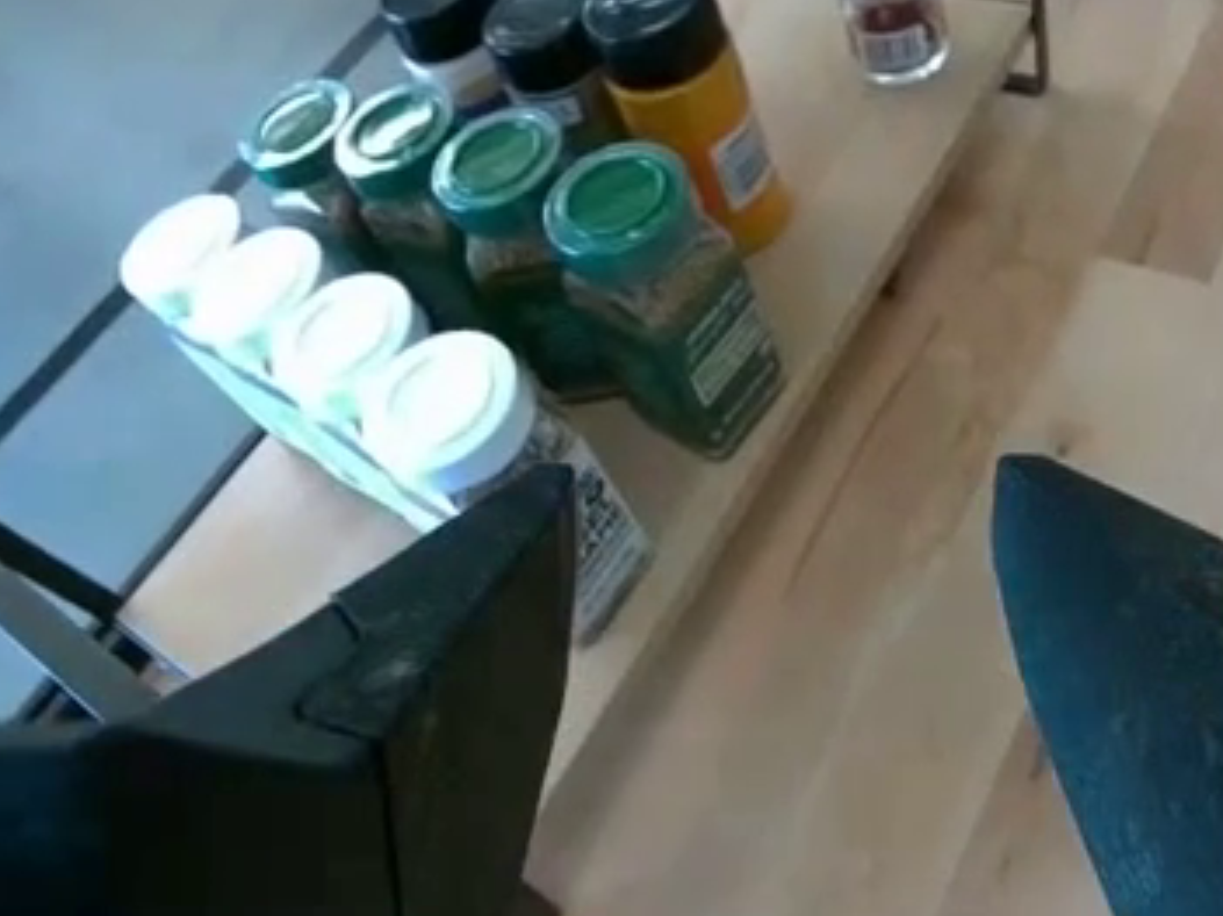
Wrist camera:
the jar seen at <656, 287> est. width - 4.7 cm
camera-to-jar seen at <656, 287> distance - 32.6 cm
